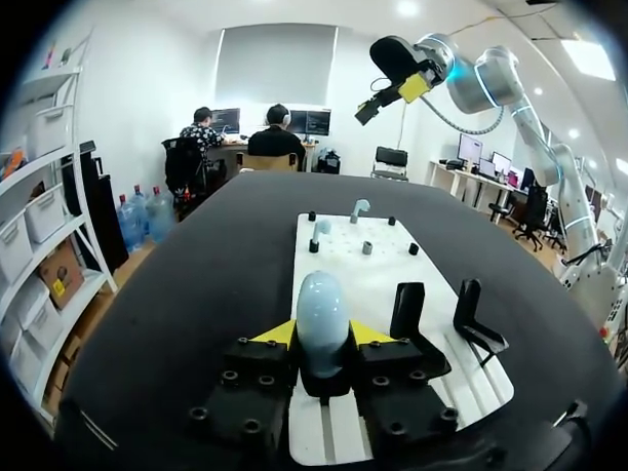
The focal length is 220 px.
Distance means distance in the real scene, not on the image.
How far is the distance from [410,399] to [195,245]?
0.270 m

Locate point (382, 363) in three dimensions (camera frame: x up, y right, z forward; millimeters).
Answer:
(-45, 24, 64)

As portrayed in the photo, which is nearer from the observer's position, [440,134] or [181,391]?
[181,391]

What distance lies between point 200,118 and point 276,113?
0.914m

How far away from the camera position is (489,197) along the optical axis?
2719 mm

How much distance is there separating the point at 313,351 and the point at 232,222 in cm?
26.6

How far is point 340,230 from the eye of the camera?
0.946ft

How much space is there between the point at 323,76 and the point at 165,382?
2997mm

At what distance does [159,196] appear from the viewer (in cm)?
143.2

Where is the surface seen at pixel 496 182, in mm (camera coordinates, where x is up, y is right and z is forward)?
(769, 2529, 2154)

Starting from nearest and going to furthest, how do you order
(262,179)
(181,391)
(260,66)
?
(181,391) < (262,179) < (260,66)

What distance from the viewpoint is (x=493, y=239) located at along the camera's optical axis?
321 mm

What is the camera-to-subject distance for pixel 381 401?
0.050 meters

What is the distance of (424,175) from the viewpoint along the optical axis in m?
2.601

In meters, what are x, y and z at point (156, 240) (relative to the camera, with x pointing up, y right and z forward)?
(-0.036, -1.387, 1.534)

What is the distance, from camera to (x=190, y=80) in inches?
76.34

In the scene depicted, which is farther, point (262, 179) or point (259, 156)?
point (259, 156)

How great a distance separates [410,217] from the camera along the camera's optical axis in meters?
0.373

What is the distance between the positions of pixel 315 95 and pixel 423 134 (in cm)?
152.0

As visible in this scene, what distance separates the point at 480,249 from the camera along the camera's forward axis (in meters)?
0.279

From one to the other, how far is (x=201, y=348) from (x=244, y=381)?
0.304ft

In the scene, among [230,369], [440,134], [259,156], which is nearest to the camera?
[230,369]

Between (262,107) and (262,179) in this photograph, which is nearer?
(262,179)
